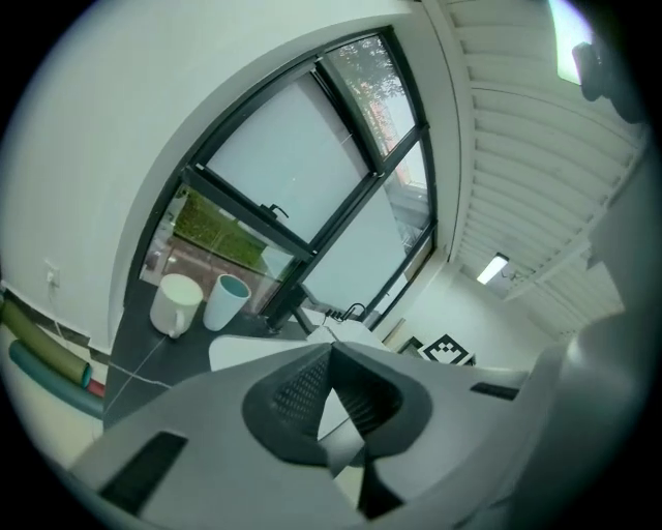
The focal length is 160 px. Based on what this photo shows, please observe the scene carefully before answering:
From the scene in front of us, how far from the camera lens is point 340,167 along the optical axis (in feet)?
3.592

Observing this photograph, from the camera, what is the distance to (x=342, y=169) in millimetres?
1114

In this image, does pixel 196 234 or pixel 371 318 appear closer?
pixel 196 234

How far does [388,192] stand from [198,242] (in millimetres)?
1803

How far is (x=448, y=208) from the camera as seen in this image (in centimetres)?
240.6

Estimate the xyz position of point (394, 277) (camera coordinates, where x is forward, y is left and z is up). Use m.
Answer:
(2.902, -1.220, -0.236)

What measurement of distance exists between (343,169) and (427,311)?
407.0 centimetres

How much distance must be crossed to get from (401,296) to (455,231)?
201.6 cm

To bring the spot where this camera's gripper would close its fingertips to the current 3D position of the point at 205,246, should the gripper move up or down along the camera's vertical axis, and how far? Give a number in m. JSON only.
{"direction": "up", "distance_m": 0.171}

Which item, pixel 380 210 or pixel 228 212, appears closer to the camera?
pixel 228 212

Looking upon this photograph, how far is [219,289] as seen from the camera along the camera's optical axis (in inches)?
13.41

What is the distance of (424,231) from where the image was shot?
2916 mm

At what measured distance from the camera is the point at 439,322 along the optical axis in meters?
3.595

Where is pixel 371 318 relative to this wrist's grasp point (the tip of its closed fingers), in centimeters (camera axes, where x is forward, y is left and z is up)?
(323.4, -89.3, -112.5)

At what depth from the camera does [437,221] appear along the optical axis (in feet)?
9.421

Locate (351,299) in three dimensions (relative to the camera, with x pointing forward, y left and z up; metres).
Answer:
(2.294, -0.292, -0.508)

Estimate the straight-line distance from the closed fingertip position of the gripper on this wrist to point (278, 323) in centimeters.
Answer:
53.9

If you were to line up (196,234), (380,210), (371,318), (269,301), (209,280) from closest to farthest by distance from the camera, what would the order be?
(196,234) → (209,280) → (269,301) → (380,210) → (371,318)

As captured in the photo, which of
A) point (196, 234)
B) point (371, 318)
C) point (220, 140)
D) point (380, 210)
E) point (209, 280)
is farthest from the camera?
point (371, 318)

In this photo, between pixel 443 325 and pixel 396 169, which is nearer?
pixel 396 169

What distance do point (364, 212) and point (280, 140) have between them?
3.355ft

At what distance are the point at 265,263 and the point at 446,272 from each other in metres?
4.542

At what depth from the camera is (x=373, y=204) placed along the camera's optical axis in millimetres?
1559

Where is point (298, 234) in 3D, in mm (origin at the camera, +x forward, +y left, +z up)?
(1178, 256, 242)

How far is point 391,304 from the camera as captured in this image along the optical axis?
3.794m

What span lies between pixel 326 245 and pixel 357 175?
2.203 ft

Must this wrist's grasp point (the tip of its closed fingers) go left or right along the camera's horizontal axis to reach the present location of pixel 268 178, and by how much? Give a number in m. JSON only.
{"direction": "left", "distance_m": 0.390}
